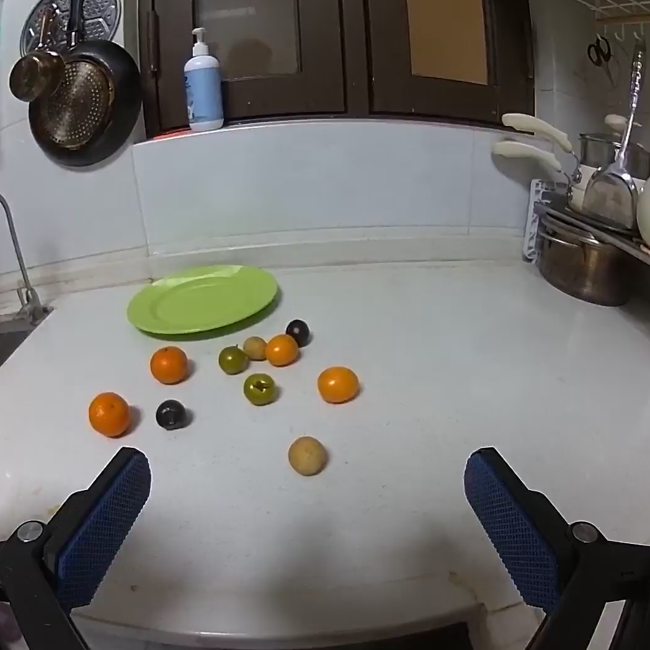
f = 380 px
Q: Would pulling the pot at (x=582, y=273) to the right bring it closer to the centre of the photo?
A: no
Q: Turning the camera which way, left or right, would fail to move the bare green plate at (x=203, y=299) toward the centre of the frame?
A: right
